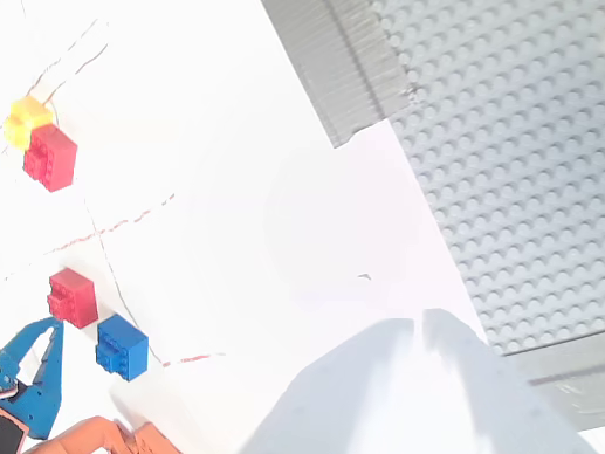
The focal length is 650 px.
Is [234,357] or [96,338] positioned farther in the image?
[96,338]

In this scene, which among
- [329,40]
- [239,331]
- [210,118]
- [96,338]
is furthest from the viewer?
[96,338]

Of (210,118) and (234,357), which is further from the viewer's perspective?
(234,357)

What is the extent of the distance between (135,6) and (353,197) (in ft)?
0.547

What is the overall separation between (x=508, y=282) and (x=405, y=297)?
0.166 ft

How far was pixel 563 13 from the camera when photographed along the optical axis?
0.682 ft

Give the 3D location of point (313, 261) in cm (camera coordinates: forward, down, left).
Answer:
(31.1, 1.7, -0.5)

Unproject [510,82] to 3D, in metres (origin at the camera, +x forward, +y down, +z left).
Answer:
(0.231, -0.055, -0.079)

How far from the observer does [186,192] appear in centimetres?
34.5

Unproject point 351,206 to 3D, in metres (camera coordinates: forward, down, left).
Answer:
(0.289, -0.009, -0.022)

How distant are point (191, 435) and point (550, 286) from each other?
282mm

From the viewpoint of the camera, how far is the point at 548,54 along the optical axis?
0.711 ft

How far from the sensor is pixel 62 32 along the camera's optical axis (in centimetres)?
37.2

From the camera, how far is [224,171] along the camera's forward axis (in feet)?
1.067

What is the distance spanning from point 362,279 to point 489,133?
9.4 cm

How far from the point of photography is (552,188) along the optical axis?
23.3cm

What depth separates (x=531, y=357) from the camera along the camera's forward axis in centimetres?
25.8

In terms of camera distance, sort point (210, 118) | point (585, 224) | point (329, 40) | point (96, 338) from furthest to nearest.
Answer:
1. point (96, 338)
2. point (210, 118)
3. point (329, 40)
4. point (585, 224)

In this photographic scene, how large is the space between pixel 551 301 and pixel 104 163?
27.1 cm

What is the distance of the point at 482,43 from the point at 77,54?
257 millimetres

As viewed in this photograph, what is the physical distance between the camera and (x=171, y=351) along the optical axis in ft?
1.310

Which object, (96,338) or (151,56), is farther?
(96,338)

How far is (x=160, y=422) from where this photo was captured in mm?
440
